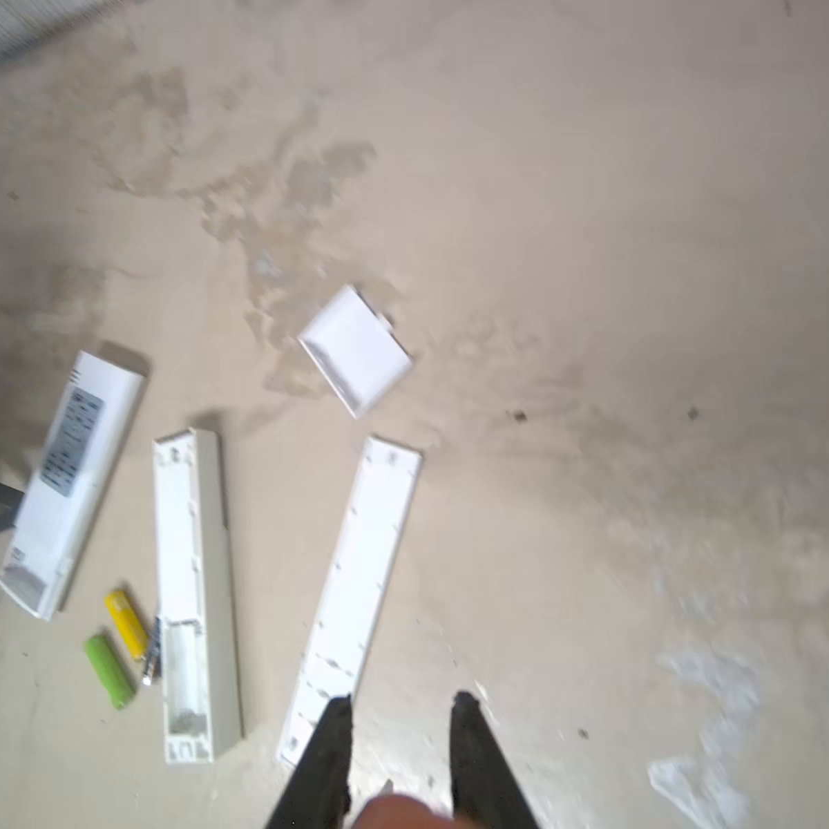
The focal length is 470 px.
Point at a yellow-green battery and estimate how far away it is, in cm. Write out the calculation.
Location: (99, 651)
Edge pixels: (91, 637), (126, 703)
Span in pixels = √((126 - 91)² + (703 - 637)²) = 75 px
Real span ≈ 4.1 cm
Depth = focal length × real span / span in pixels = 470 × 4.1 / 75 = 25.7 cm
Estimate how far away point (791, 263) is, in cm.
17.4
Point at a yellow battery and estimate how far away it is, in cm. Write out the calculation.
Location: (118, 606)
Edge pixels: (112, 591), (143, 656)
Span in pixels = √((143 - 112)² + (656 - 591)²) = 72 px
Real span ≈ 4.0 cm
Depth = focal length × real span / span in pixels = 470 × 4.0 / 72 = 26.1 cm
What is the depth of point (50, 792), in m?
0.29
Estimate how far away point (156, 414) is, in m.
0.29
